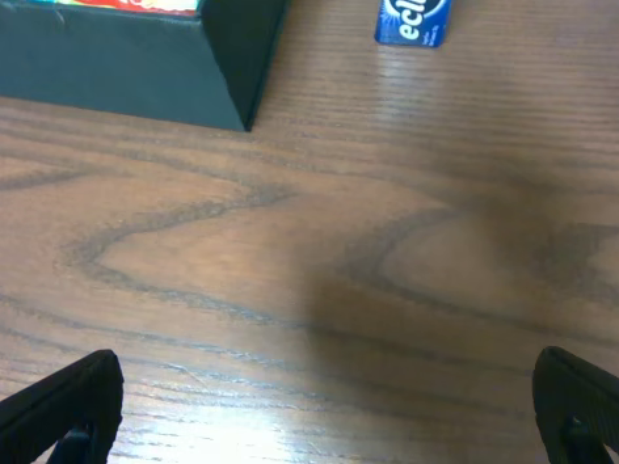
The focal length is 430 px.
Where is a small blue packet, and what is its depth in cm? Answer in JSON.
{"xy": [413, 13], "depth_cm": 22.4}
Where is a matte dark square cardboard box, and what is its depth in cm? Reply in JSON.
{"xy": [146, 64], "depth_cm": 19.1}
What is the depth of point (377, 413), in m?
0.179
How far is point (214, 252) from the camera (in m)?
0.208
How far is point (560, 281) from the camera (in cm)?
19.3
